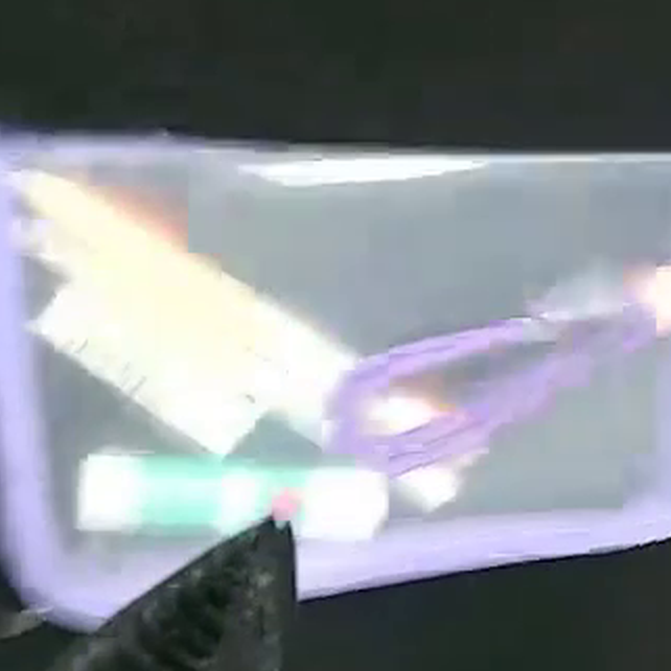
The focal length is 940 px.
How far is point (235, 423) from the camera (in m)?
0.278
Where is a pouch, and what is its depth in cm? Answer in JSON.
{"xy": [348, 235], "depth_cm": 27.9}
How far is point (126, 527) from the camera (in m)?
0.273
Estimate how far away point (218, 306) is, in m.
0.271
